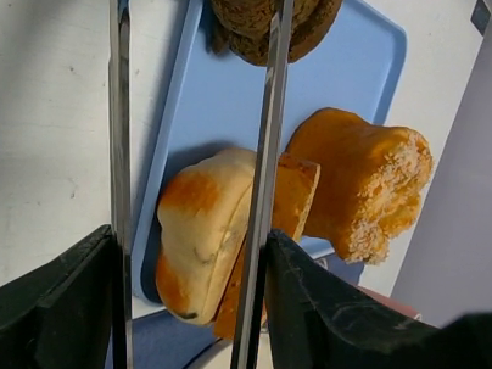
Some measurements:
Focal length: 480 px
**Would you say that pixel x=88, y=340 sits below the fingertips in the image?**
Yes

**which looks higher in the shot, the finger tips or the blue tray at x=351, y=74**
The blue tray at x=351, y=74

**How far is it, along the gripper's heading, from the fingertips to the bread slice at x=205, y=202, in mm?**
Around 61 millimeters

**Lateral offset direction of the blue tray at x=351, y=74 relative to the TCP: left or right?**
Right

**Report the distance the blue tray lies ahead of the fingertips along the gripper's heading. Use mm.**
Around 250 millimeters

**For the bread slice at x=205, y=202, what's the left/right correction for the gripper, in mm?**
Right 4 millimeters

